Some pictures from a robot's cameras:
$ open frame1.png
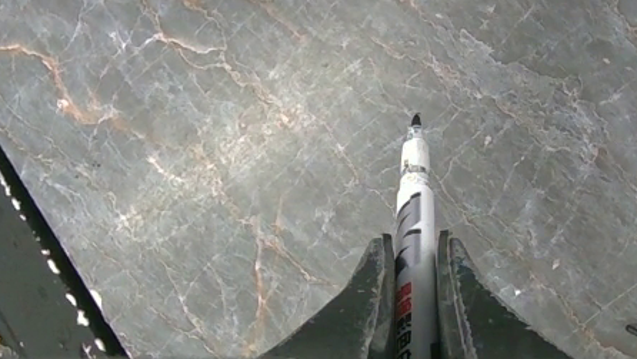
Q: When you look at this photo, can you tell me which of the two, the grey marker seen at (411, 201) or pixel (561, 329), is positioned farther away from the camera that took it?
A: Pixel (561, 329)
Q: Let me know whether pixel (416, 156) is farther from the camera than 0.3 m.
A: No
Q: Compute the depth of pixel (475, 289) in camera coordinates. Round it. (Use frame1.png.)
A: 0.10 m
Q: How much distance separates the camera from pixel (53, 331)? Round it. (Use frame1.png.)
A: 0.36 m
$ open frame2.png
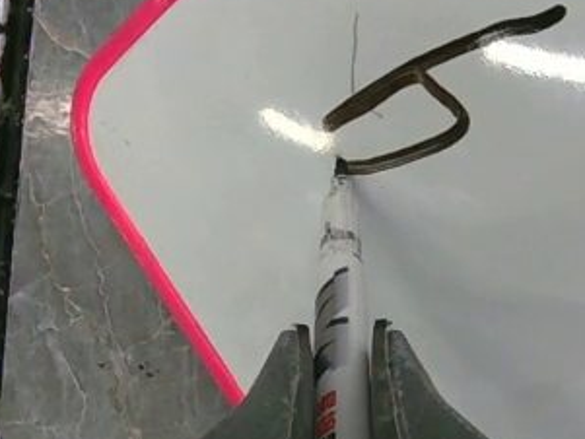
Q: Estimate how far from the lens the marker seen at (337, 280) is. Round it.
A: 0.15 m
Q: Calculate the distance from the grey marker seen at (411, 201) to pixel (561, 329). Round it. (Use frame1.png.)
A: 0.19 m
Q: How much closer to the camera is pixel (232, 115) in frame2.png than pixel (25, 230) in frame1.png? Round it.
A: 0.17 m
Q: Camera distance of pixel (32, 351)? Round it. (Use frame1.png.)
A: 0.37 m
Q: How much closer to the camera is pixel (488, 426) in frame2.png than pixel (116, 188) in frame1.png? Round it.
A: 0.17 m
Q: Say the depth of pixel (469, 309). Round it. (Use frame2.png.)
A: 0.19 m
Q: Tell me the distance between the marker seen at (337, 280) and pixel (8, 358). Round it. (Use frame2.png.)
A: 0.14 m
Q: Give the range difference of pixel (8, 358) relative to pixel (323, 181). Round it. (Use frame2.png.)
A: 0.05 m
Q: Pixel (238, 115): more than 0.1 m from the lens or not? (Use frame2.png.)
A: Yes
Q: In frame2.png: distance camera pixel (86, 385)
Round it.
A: 0.25 m
